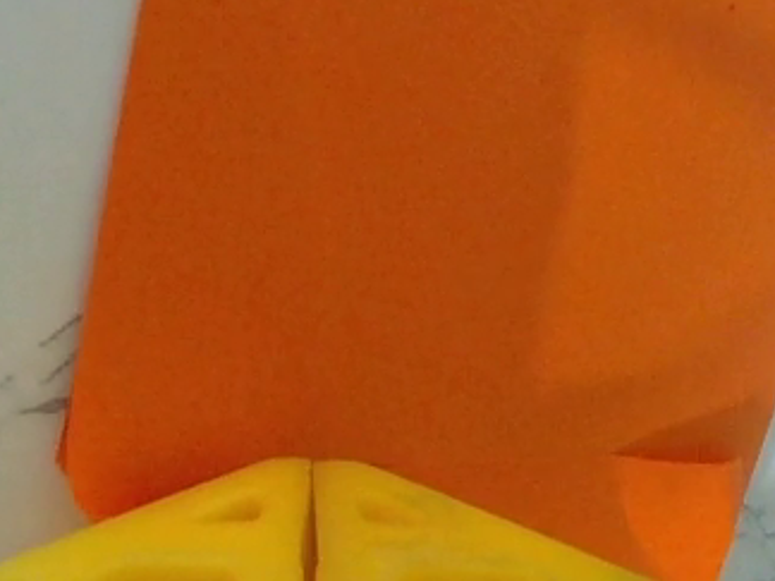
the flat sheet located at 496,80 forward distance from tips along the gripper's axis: 24 mm.
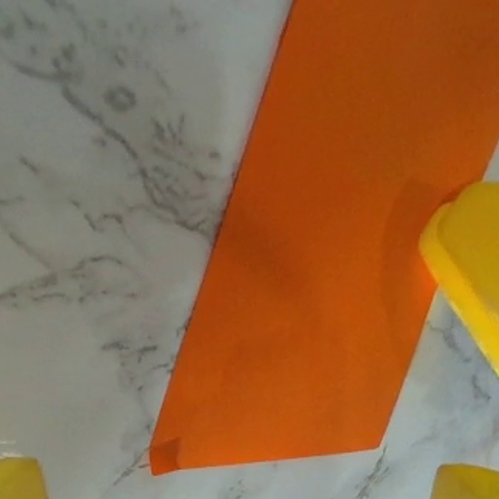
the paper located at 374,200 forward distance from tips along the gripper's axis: 79 mm.
